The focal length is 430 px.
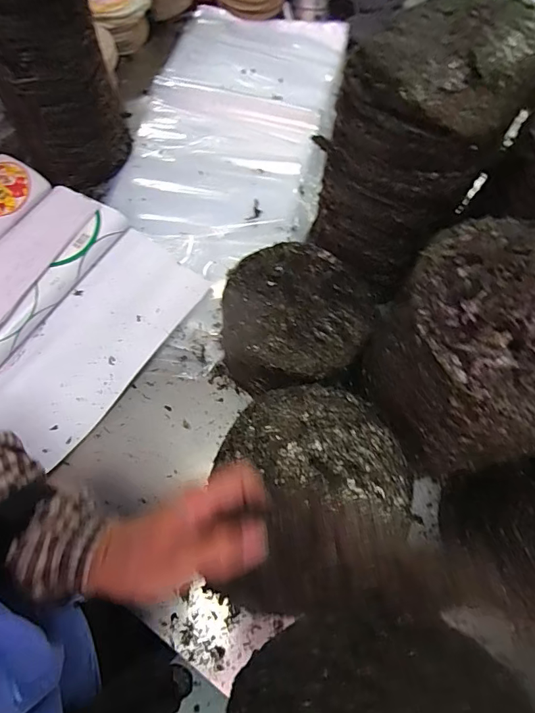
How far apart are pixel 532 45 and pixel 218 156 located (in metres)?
0.532

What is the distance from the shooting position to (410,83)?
438 mm

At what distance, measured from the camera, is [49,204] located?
0.752 metres

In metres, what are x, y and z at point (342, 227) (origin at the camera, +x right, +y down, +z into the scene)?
(0.106, -0.191, 0.642)

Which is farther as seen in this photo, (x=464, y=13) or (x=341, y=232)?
(x=341, y=232)

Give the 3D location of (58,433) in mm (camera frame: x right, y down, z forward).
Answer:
(-329, 119, 658)

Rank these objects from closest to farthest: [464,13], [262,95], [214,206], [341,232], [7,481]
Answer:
[7,481] → [464,13] → [341,232] → [214,206] → [262,95]

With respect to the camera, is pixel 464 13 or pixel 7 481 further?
pixel 464 13

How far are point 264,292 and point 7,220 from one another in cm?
51.4

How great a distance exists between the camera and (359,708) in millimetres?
307

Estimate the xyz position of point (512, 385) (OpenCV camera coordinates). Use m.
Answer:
(0.194, 0.023, 0.363)

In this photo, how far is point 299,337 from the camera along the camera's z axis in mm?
561

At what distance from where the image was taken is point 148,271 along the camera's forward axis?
0.744m

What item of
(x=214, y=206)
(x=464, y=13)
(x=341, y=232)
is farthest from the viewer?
(x=214, y=206)

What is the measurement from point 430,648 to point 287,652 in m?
0.109

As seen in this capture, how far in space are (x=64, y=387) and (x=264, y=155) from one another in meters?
0.582

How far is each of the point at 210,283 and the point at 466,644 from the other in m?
0.587

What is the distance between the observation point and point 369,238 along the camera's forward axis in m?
0.623

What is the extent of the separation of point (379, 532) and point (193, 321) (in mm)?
525

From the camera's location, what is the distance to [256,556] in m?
0.286

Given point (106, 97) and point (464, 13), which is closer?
point (464, 13)

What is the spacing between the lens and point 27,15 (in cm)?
51.9

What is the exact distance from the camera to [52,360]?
69.4cm
